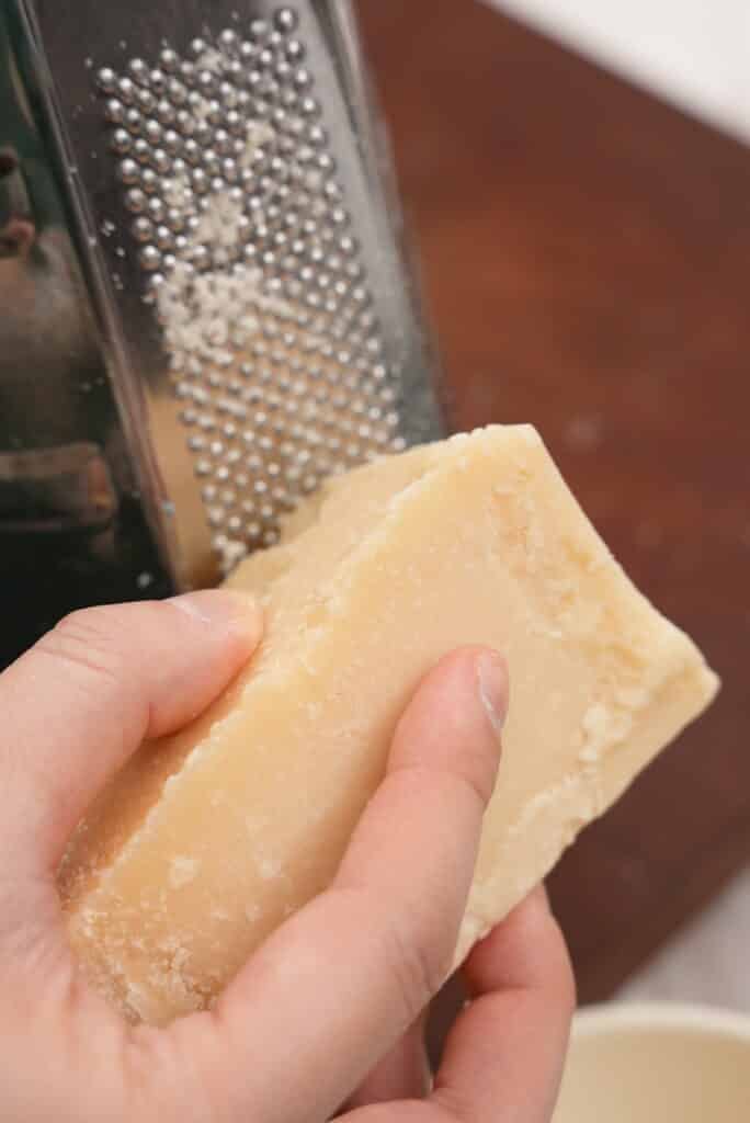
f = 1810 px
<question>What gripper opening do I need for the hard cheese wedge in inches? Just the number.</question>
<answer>2.4</answer>
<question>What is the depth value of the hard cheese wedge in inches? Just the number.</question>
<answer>10.0</answer>
